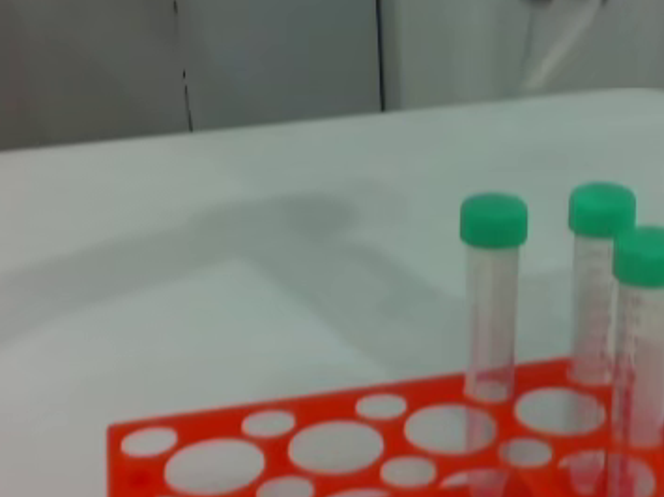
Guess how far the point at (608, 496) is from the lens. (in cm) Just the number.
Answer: 33.2
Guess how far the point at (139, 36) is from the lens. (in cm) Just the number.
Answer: 194.1
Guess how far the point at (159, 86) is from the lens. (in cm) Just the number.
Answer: 197.9
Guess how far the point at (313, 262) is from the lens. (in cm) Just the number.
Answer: 59.9
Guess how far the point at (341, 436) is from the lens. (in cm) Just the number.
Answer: 44.0
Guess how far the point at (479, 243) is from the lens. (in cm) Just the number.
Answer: 32.9
